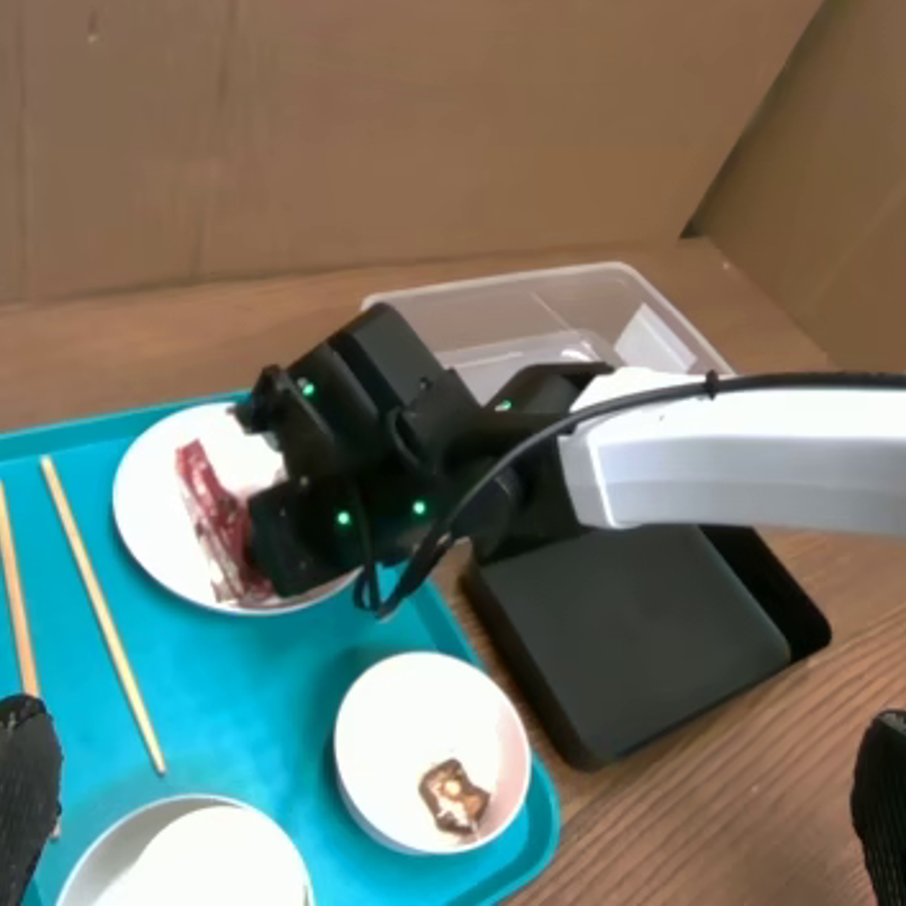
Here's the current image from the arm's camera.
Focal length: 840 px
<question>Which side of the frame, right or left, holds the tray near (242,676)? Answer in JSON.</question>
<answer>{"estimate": "left"}</answer>
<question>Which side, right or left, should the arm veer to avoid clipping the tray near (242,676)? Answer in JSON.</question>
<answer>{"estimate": "right"}</answer>
